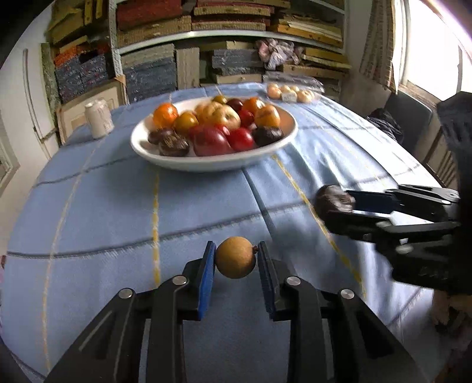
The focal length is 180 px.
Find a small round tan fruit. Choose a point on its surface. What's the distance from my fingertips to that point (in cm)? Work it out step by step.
Where the fingertips would meet: at (236, 247), depth ~ 13.1 cm
Small round tan fruit: at (235, 259), depth ~ 10.6 cm
Ahead = object depth - fingertip depth = 10.6 - 13.1 = -2.5 cm
Right of the fingertips ~ -0.1 cm
Down from the fingertips ~ 0.1 cm
Total distance = sqrt(ahead**2 + right**2 + down**2) = sqrt((-2.5)**2 + (-0.1)**2 + 0.1**2) = 2.5 cm
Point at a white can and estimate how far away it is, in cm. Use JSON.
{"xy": [97, 112], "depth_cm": 28.0}
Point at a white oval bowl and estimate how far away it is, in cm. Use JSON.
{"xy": [191, 162], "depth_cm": 17.2}
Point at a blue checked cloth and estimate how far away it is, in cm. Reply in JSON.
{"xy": [105, 198], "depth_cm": 18.7}
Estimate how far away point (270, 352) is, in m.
0.090
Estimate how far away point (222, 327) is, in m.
0.104
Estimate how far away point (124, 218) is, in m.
0.167
